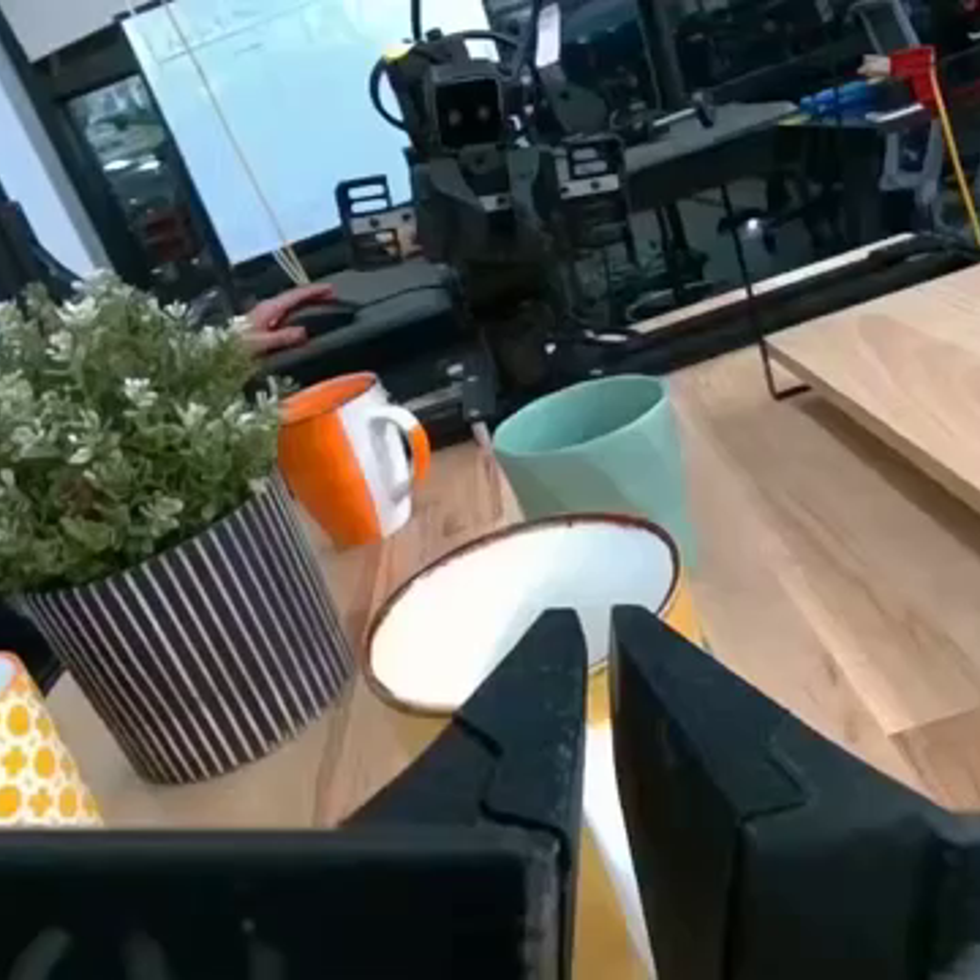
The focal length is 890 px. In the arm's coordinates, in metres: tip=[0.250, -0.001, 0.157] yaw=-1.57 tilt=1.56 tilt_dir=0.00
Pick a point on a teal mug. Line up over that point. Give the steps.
Teal mug: pixel (589, 450)
Where the gripper would land: below the picture
Error right in the picture ≈ 0.001 m
Error up in the picture ≈ 0.273 m
Picture right, in the arm's axes = (cos(yaw), sin(yaw)) = (cos(-1.57), sin(-1.57)) = (0.001, -1.000)
Picture up, in the arm's axes = (-sin(yaw), cos(yaw)) = (1.000, 0.001)
Move = error right × picture right + error up × picture up = 0.001 × (0.001, -1.000) + 0.273 × (1.000, 0.001) = (0.273, -0.001) m
New position = tip + move = (0.250, -0.001) + (0.273, -0.001) = (0.523, -0.002) m
Length of the move = √(0.273² + (-0.001)²) = 0.273 m
Lined up to begin with (within 0.02 m)? 0.273 ≥ 0.02, so no
